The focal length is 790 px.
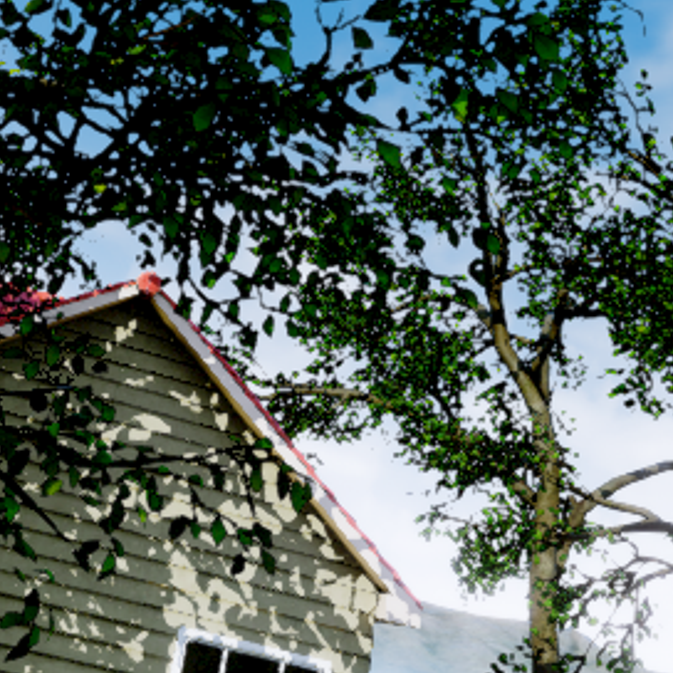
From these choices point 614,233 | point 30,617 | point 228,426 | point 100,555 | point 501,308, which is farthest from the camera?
point 501,308

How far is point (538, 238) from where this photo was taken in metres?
30.0

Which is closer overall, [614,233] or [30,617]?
[30,617]

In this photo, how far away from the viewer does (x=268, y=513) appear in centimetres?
1095

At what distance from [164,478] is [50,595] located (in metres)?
1.90

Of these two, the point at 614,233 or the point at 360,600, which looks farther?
the point at 614,233

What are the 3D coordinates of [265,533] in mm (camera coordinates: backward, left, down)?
(-3554, 331, 811)

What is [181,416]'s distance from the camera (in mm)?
10775

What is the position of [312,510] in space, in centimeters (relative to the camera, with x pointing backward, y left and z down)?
(-1118, 41, 224)

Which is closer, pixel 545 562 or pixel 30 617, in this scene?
pixel 30 617

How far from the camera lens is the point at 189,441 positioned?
35.3ft

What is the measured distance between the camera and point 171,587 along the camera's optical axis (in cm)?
1025

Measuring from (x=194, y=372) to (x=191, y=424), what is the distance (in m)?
0.70

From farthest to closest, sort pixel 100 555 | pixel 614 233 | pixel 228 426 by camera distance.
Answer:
pixel 614 233, pixel 228 426, pixel 100 555

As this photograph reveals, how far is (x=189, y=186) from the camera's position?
372 centimetres

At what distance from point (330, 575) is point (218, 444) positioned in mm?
2192

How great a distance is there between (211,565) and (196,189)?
7.73m

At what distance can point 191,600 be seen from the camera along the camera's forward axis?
1030 cm

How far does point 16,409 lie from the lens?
391 inches

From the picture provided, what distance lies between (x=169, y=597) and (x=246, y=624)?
103cm

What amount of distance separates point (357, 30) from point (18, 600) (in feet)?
29.0

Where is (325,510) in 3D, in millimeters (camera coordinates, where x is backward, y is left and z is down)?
(-10978, 243, 2193)

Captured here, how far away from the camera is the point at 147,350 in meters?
10.8
